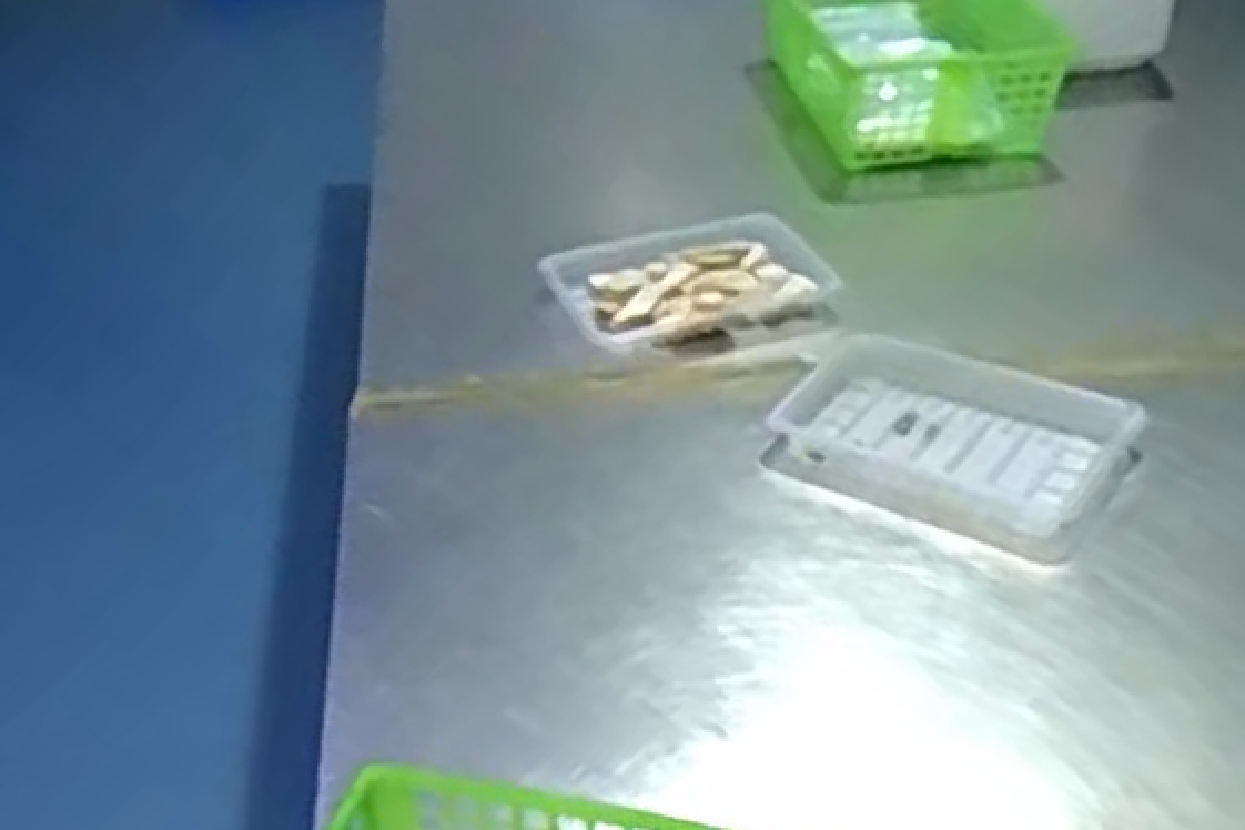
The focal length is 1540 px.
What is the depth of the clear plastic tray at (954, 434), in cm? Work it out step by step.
Edge pixels: (793, 387), (1110, 495)
Actual span ≈ 22.7 cm
Span in pixels = √((1110 - 793)² + (495 - 387)²) = 335 px
Distance = focal length · actual span / span in pixels = 1540 · 22.7 / 335 = 104.4 cm
